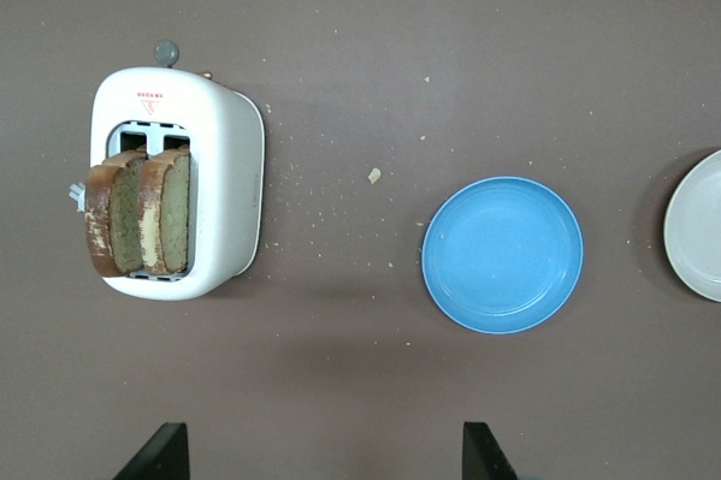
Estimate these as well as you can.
The alignment correction needed for the white toaster in the tool frame is 115 millimeters to the left and 122 millimeters up.
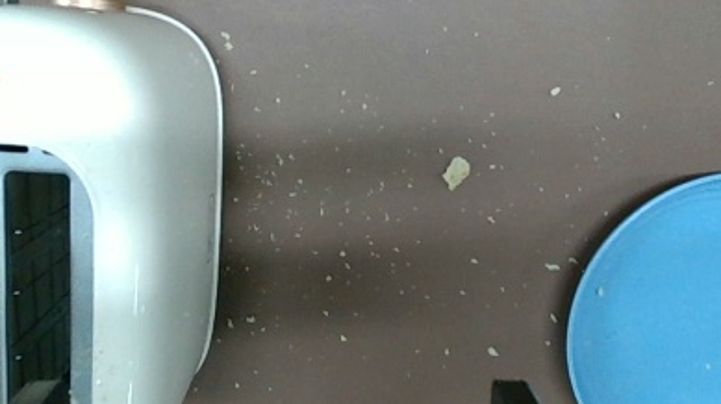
The alignment correction needed for the white rounded toaster seen at [108, 154] in the tool frame is 71 millimeters to the left and 42 millimeters up.
